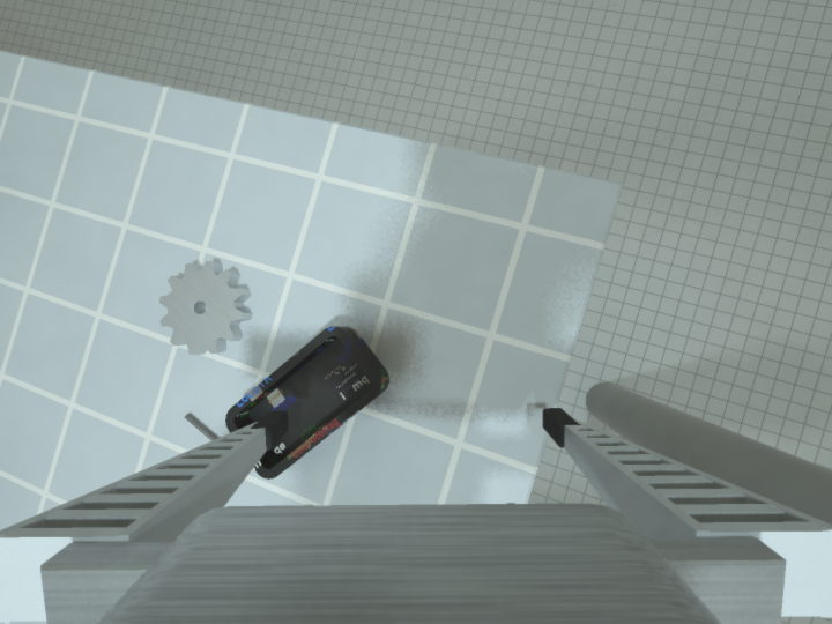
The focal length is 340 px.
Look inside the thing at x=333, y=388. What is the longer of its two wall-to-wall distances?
63 millimeters

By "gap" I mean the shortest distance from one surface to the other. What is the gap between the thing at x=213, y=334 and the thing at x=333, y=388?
28 millimeters

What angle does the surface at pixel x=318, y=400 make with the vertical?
90 deg

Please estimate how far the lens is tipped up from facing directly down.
9 deg

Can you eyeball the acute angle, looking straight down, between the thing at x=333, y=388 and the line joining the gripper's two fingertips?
38 deg

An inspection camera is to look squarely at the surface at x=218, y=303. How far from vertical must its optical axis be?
0 deg

